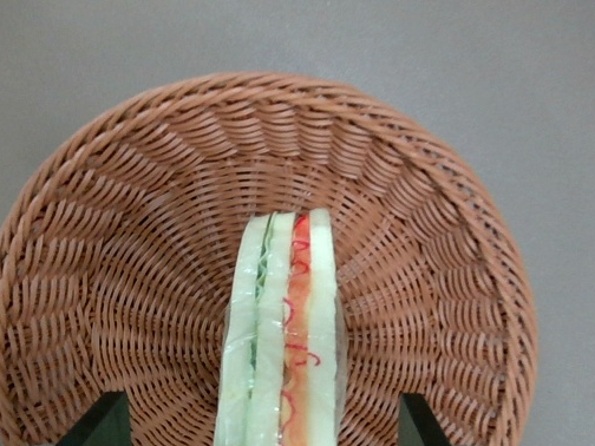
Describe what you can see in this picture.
A sandwich in clear wrapping lies in a brown woven basket, with its layers of white bread and green and red filling facing up. The basket sits on a plain grey surface. Two dark gripper fingers show at the bottom edge of the view.
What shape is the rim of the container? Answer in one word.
Round
depth check: pixel (x=95, y=240) beyond pixel (x=498, y=240)? Return a boolean.
true
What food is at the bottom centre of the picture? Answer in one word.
Sandwich
What's the range from the camera to pixel (x=420, y=166)? In cm, please.
22.7
Distance of the sandwich at (x=281, y=365) from the lens? In cm, please.
19.3
Depth estimate for pixel (x=65, y=426), please. In cm, please.
26.4
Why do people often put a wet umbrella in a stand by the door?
It keeps the water from dripping all over the floor.
